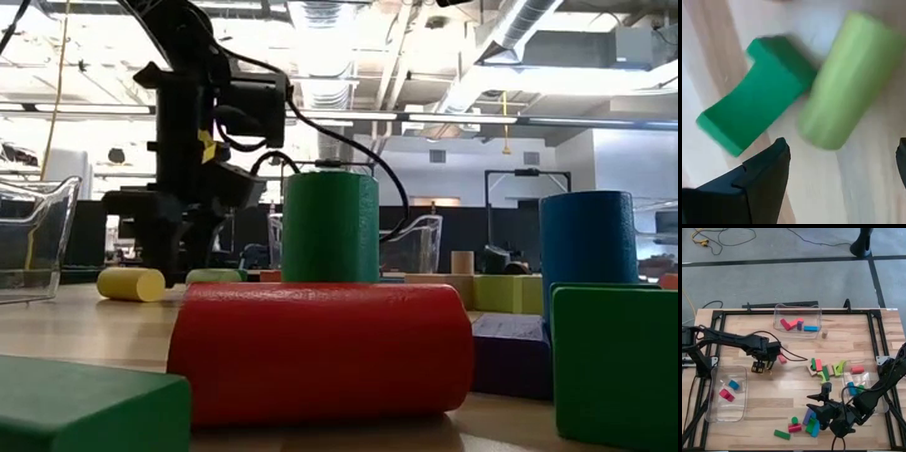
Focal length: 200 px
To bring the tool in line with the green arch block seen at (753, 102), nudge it left.
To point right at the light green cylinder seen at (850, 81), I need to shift zero centimetres right and four centimetres up.
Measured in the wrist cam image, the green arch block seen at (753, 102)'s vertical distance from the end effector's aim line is three centimetres up.
